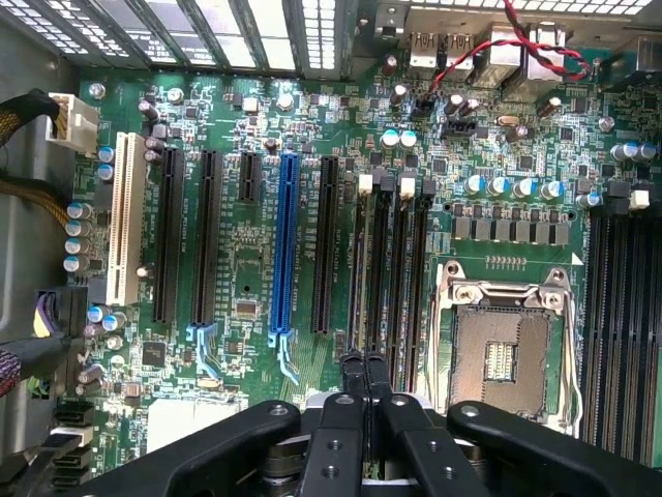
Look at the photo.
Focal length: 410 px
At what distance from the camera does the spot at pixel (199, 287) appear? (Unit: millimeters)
207 millimeters.
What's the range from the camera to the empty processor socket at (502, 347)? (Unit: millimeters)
212 millimeters.
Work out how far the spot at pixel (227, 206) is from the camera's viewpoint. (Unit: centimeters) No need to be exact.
21 centimeters.
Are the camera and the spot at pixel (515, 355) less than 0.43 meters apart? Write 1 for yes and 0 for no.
1
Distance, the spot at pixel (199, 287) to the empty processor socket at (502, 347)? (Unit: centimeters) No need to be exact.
16 centimeters.
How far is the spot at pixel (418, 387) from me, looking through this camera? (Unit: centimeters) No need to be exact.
21 centimeters.
